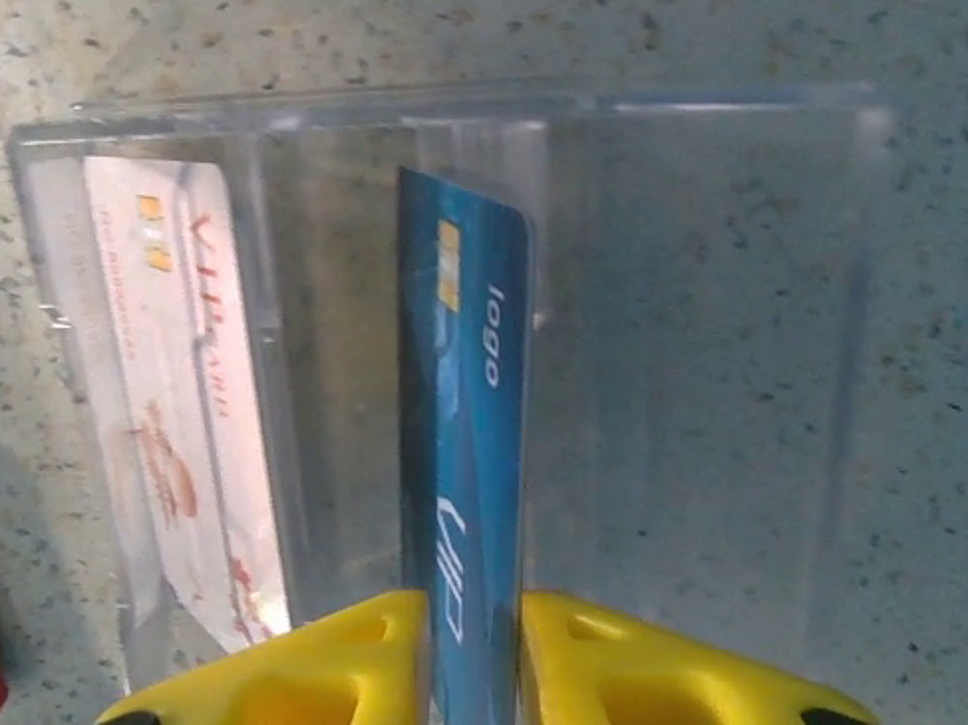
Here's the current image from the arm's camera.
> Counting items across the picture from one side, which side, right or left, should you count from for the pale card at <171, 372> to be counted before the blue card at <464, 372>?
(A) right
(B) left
B
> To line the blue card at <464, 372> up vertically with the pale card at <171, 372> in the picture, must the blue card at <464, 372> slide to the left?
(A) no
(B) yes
B
